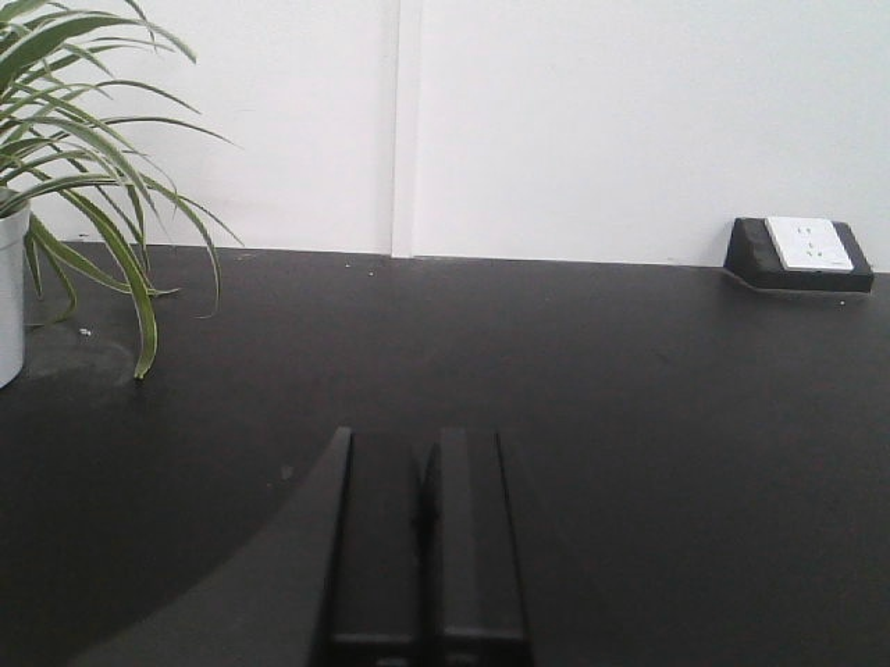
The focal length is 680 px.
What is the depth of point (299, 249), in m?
0.889
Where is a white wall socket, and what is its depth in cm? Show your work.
Pixel: (808, 243)
Opposite edges: (774, 243), (843, 245)
Apparent span = sqrt((843 - 774)^2 + (245 - 243)^2) = 69 px
Actual span ≈ 8.9 cm
Distance = focal length * actual span / apparent span = 680 * 8.9 / 69 = 87.7 cm
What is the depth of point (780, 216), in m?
0.901
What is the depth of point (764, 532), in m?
0.400
